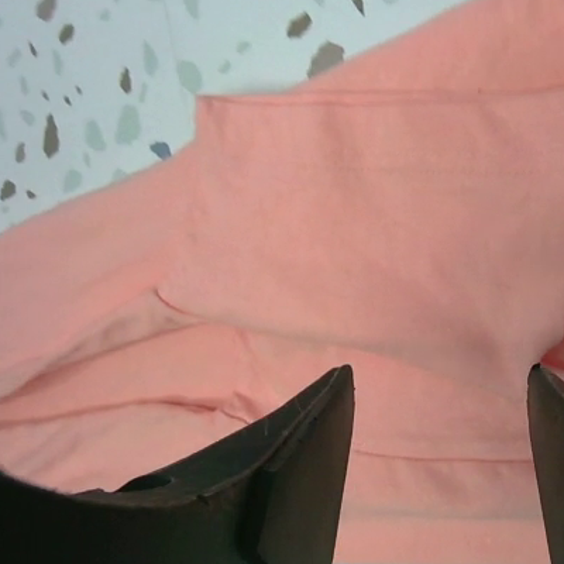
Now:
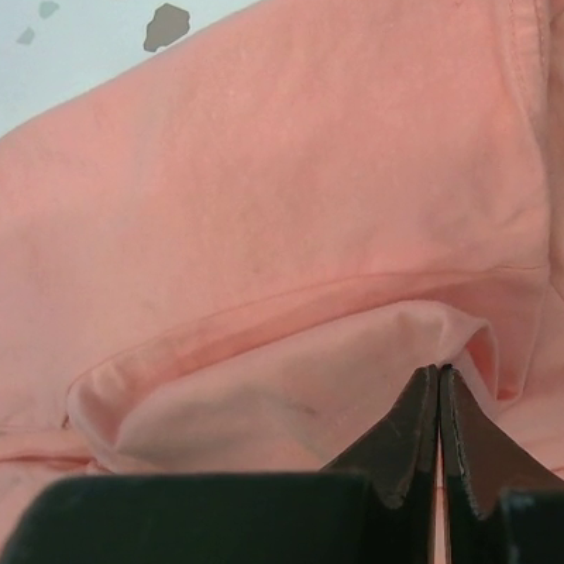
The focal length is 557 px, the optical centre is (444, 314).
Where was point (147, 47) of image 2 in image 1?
[309, 75]
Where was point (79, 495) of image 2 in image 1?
on the gripper
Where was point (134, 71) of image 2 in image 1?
[298, 91]
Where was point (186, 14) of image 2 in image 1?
[341, 49]
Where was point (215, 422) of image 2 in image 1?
hidden
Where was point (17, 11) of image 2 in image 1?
[223, 49]
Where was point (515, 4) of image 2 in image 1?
out of view
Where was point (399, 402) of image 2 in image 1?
on the gripper
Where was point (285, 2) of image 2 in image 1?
[418, 38]
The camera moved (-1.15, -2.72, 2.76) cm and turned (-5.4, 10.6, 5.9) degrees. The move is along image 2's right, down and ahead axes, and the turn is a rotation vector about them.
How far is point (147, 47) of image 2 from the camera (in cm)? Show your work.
In image 1: (309, 75)
Lens distortion: small
Corrected for the turn = (309, 75) rotated by (5.4, -10.6, -5.9) degrees = (153, 13)
Parallax in y = 13 - 47 = -34 px
Pixels from centre = 13 - 314 = -301 px
Depth = (focal length * move down - pixels from centre * move ahead) / parallax = (557 * (-2.72) - (-301) * 2.76) / (-34) = (-1515.04 - (-830.76)) / (-34) = -684.28 / (-34) = 20.1 cm
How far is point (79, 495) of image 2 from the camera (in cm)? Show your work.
In image 1: it moves with the camera, so can't triangulate
Estimated depth: about 3.3 cm
